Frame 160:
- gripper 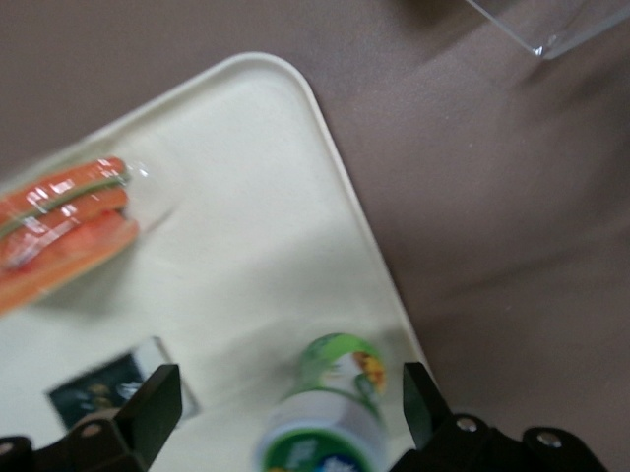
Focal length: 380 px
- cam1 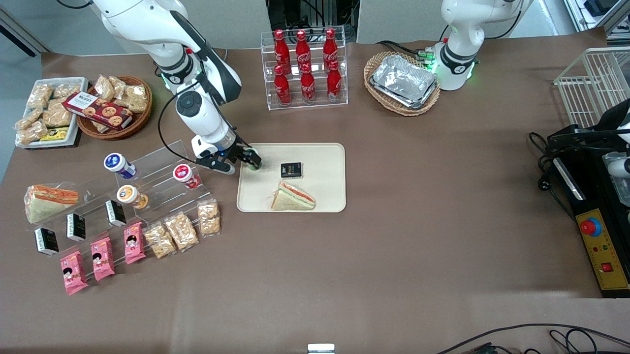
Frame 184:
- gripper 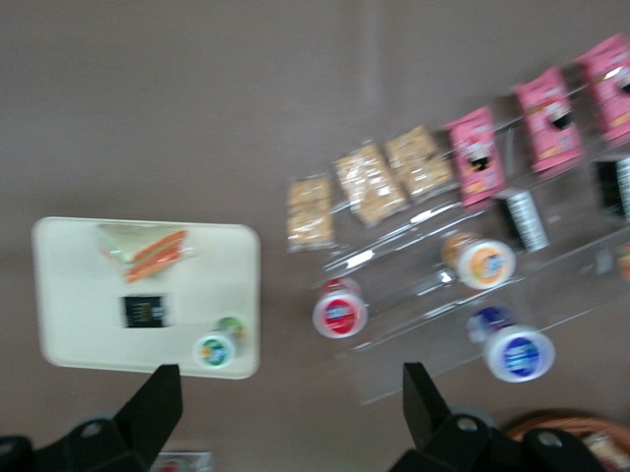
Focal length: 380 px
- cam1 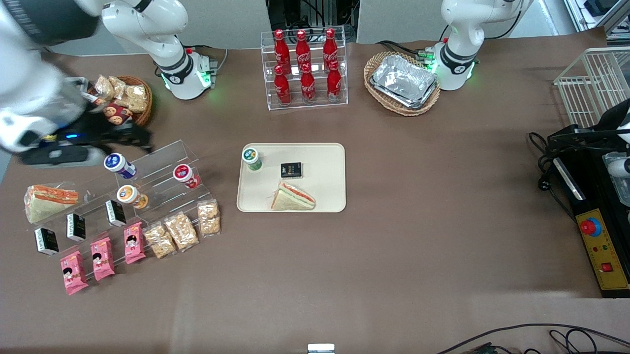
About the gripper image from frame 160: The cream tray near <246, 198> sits 218 mm from the camera.
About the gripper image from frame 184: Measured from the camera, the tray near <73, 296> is 652 mm away.
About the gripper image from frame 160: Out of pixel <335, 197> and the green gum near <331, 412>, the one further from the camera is pixel <335, 197>.
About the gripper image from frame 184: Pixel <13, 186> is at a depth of 631 mm.
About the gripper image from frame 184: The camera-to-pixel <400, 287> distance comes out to 611 mm.
